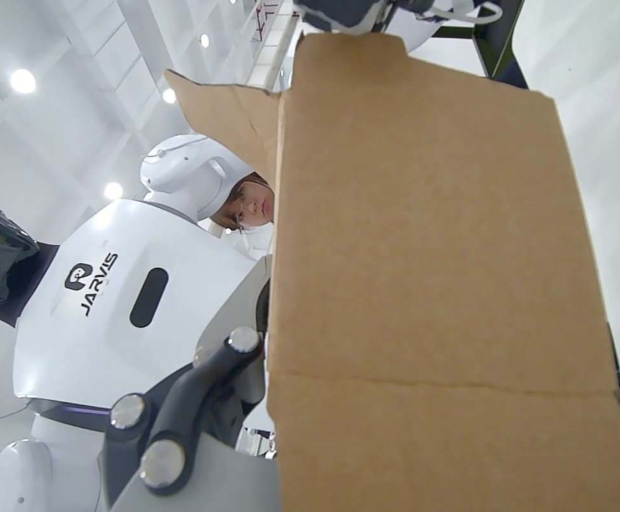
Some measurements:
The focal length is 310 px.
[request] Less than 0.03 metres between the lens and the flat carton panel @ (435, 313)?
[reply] no
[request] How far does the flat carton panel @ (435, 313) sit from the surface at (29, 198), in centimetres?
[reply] About 505.6 centimetres.
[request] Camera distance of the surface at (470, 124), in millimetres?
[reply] I'd estimate 84 millimetres.
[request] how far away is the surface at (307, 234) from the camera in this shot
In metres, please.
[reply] Somewhere near 0.071 metres.
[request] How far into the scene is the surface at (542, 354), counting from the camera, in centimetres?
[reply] The camera is 6.2 centimetres from the surface at (542, 354).
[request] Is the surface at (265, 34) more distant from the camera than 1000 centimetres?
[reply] no
